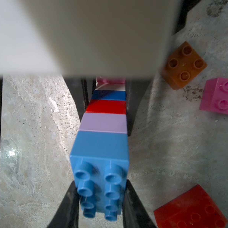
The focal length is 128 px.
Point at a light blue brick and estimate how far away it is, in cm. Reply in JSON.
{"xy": [100, 148], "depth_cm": 7.3}
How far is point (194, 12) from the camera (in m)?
0.131
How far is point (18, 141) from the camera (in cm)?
19.2
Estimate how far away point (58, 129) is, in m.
0.176
